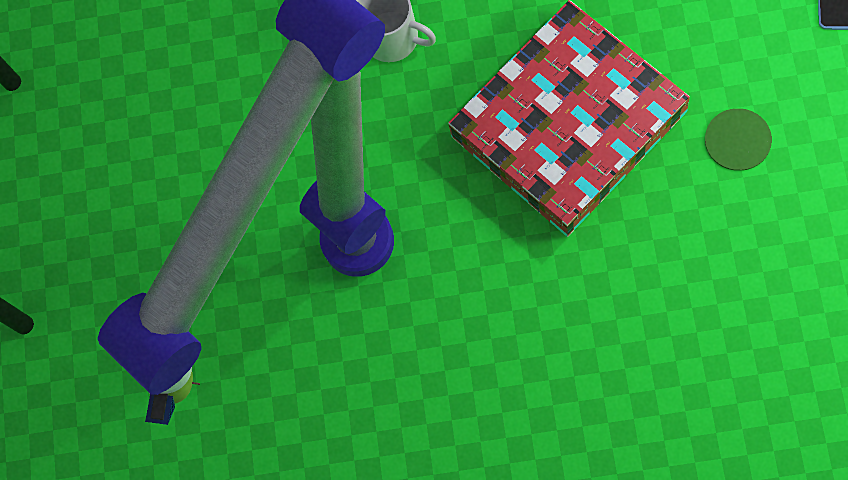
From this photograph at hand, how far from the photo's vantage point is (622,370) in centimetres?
196.1

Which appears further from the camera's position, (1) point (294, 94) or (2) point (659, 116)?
(2) point (659, 116)

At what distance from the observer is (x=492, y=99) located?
2.031 m

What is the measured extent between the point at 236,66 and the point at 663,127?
0.636 meters

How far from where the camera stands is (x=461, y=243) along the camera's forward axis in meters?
2.036

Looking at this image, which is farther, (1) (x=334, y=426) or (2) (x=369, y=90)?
(2) (x=369, y=90)

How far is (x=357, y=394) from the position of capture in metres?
1.990

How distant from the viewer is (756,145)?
2028mm

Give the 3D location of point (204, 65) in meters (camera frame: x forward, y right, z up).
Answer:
(2.158, -0.327, 0.260)

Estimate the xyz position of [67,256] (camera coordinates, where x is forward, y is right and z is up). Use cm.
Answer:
(209.3, -51.5, -2.4)

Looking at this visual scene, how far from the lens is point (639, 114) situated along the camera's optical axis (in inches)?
78.81

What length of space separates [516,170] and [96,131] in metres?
0.634

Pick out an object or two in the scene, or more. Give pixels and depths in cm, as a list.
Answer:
- coaster (738, 139): 203.3 cm

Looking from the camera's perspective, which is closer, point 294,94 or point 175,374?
point 294,94

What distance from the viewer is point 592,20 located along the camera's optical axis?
2.050 m

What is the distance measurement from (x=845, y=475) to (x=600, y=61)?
650mm

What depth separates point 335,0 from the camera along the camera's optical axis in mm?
1483

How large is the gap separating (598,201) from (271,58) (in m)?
0.534
